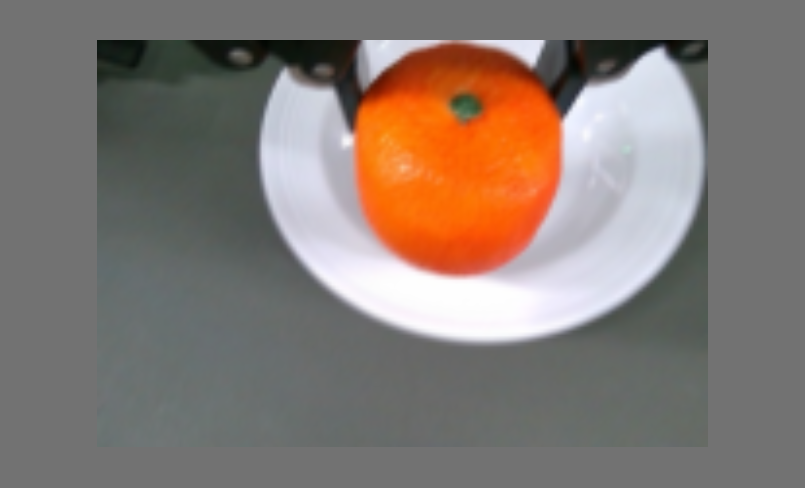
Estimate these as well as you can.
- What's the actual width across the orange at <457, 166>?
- 6.0 cm
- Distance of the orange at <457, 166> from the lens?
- 11.8 cm
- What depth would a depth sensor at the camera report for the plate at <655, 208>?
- 21.0 cm
